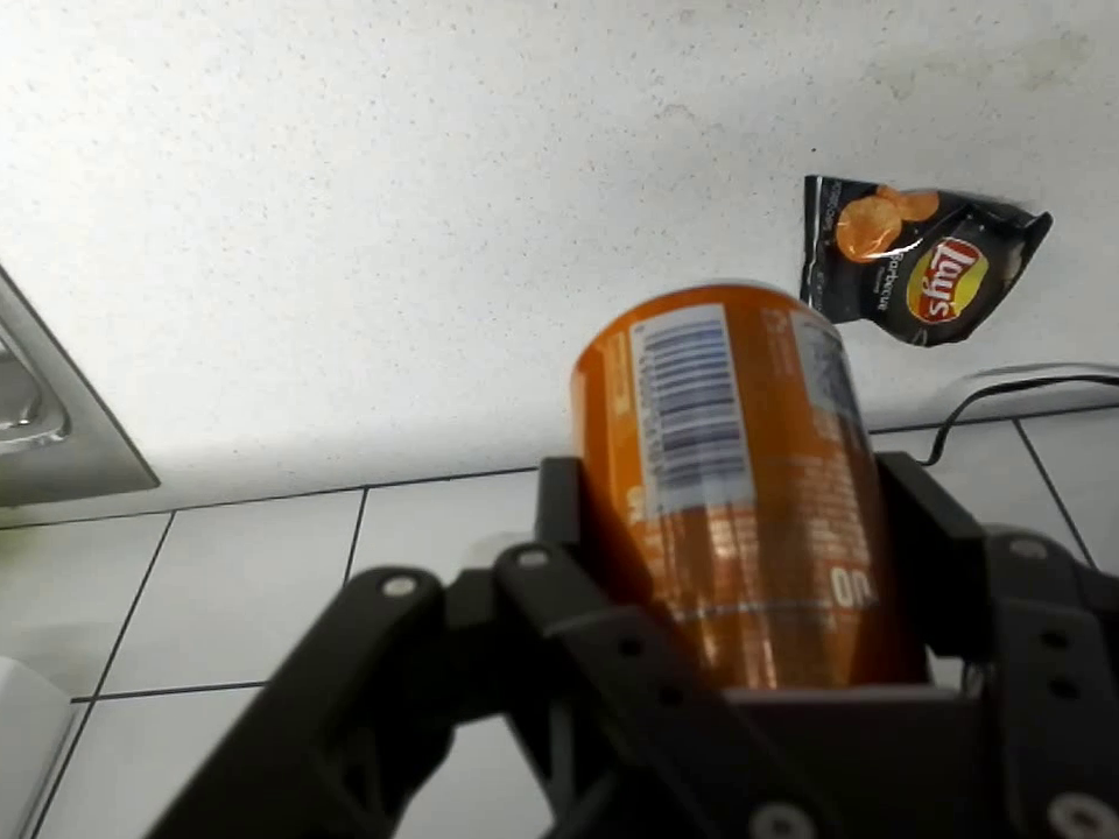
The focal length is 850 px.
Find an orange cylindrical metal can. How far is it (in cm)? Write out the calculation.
Location: (731, 489)
Edges: (601, 532), (870, 466)
Span in the image = √((870 - 601)² + (532 - 466)²) = 277 px
Physical span ≈ 4.7 cm
Distance = focal length · physical span / span in the image = 850 · 4.7 / 277 = 14.4 cm
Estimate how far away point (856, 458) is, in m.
0.143
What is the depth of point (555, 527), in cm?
13.9
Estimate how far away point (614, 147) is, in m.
0.587
